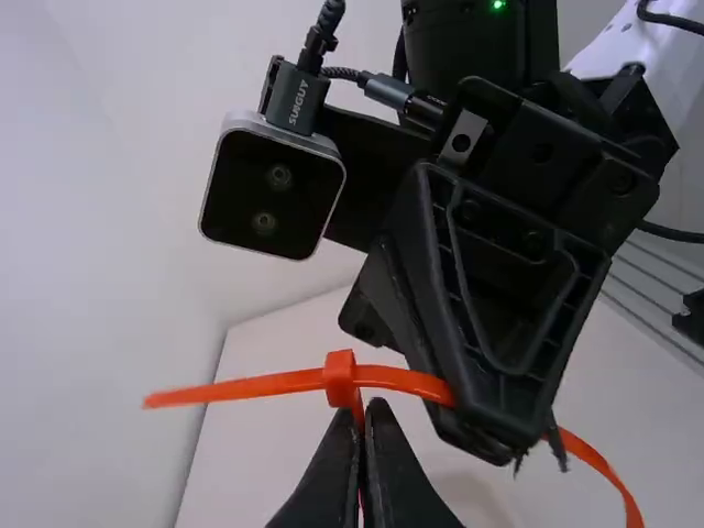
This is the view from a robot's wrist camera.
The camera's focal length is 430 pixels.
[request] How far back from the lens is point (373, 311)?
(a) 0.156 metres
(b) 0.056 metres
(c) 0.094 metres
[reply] (a)
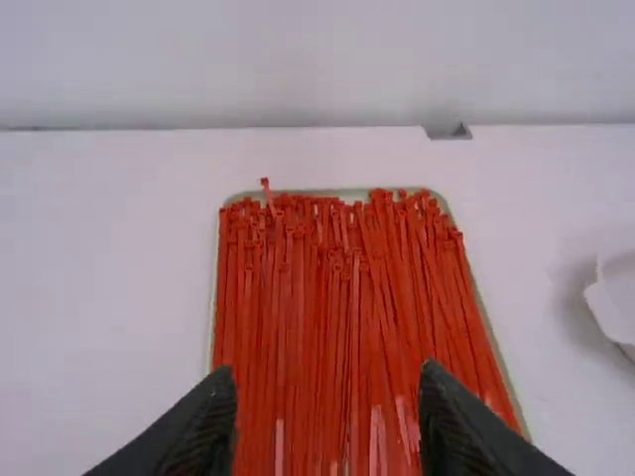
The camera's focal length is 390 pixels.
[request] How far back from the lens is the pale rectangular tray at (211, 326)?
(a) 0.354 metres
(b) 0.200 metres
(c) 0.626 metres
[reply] (a)
